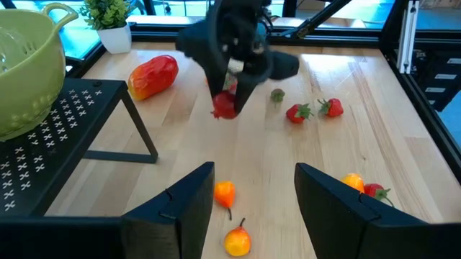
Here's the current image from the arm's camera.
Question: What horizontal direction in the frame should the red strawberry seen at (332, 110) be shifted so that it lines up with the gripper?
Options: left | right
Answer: left

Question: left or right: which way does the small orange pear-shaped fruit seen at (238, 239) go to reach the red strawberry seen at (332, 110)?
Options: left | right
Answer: right

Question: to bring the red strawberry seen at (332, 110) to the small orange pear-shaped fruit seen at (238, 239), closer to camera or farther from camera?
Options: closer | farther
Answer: closer

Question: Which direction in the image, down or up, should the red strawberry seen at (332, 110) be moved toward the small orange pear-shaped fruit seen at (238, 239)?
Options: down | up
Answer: down

